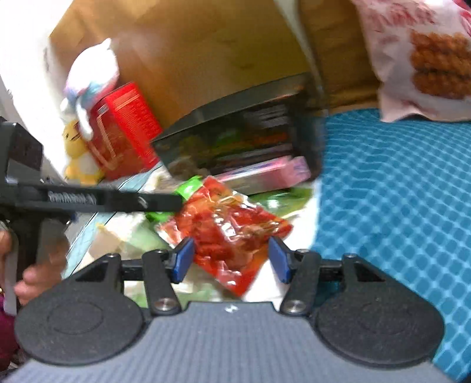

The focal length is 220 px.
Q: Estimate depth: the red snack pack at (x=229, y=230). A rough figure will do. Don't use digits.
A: fourteen centimetres
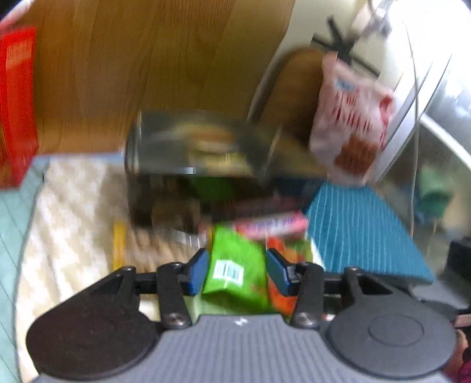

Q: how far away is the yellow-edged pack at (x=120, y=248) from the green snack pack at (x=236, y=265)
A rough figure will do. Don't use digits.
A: nine centimetres
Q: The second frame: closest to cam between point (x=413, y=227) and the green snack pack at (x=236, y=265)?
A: the green snack pack at (x=236, y=265)
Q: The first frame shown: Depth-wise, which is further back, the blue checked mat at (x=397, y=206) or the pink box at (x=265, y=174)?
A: the pink box
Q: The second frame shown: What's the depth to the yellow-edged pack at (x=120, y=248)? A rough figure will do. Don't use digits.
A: fifteen centimetres
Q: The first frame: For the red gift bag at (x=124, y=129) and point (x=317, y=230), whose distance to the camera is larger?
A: the red gift bag at (x=124, y=129)
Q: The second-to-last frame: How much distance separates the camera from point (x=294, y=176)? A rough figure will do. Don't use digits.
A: nineteen centimetres
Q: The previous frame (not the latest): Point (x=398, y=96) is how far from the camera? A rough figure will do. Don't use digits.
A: nineteen centimetres
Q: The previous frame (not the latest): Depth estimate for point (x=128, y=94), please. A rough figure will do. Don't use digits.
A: forty-two centimetres
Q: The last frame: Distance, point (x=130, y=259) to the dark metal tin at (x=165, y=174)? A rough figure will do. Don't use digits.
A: seven centimetres
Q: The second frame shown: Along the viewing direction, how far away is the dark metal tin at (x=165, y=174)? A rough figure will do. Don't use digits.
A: fifteen centimetres
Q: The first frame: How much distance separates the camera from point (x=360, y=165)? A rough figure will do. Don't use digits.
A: seventeen centimetres
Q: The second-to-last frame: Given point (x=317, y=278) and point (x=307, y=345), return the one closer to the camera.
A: point (x=307, y=345)
